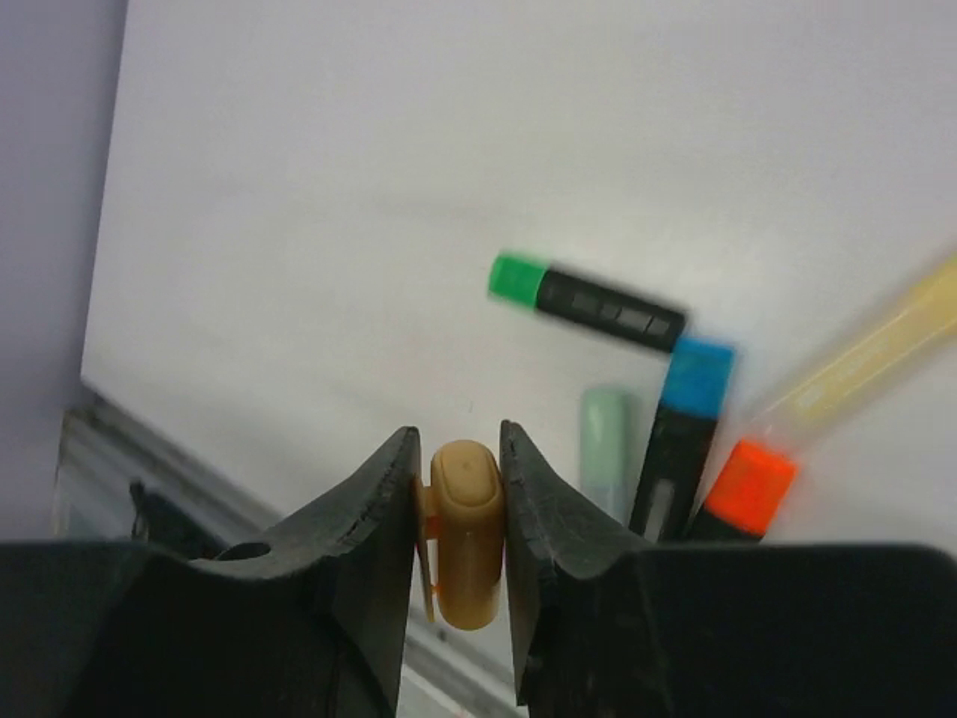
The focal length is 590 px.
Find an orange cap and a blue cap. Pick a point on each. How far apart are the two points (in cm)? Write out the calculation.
Orange cap: at (749, 489), depth ~ 25.0 cm
Blue cap: at (699, 373), depth ~ 26.4 cm
Difference in the image plane ~ 5.2 cm
Depth difference = 26.4 - 25.0 = 1.4 cm
Straight-line distance = sqrt(difference in the image plane**2 + depth difference**2) = sqrt(5.2**2 + 1.4**2) = 5.4 cm
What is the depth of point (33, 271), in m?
0.592
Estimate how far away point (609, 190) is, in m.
0.299
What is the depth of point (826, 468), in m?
0.245
